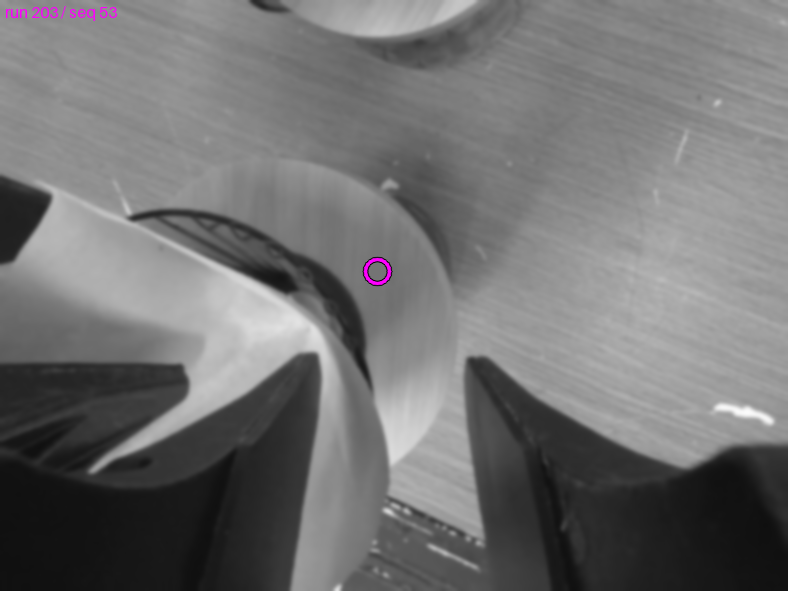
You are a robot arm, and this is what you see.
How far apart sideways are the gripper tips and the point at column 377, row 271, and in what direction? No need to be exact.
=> left 4 mm
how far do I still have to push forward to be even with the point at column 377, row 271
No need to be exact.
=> 35 mm
